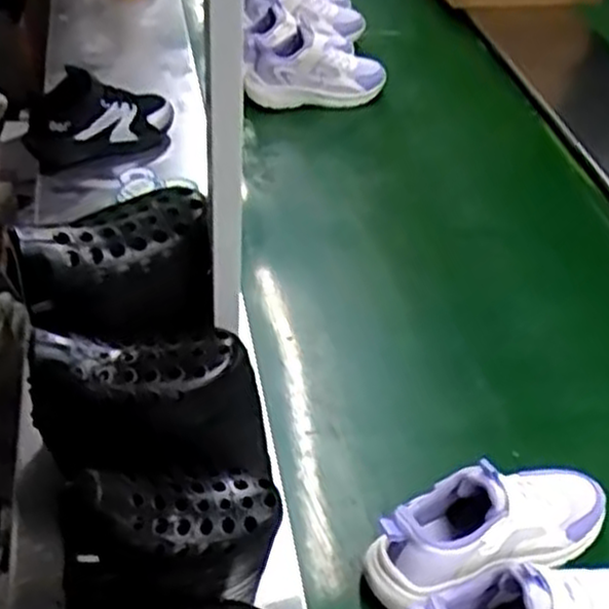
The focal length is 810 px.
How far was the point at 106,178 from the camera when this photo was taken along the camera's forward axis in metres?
1.163

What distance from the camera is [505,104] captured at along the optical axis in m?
1.383

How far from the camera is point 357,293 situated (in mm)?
983

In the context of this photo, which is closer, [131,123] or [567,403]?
[567,403]

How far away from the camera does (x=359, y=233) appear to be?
1069 millimetres

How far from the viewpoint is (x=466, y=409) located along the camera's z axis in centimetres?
83.4

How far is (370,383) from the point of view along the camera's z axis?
2.886ft

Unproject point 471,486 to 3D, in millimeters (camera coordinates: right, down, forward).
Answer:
(142, 154, 673)

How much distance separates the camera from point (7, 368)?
1057 millimetres

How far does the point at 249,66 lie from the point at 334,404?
0.661m

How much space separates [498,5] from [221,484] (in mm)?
1339

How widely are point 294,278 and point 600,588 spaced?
0.530 meters

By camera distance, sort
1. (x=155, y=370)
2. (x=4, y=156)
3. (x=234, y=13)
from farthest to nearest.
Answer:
(x=4, y=156) → (x=155, y=370) → (x=234, y=13)

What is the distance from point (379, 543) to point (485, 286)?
37.5cm

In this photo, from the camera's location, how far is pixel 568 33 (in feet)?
5.386

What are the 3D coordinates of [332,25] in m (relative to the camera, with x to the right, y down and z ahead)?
(0.049, -0.487, 1.427)

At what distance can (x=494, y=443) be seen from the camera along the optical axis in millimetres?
817

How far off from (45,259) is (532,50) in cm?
136.6

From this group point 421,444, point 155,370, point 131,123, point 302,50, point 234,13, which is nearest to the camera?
point 234,13

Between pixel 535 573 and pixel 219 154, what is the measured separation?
1.227ft

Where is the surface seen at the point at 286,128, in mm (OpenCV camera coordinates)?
(-29, -282, 1315)

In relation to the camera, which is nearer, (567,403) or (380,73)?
(567,403)
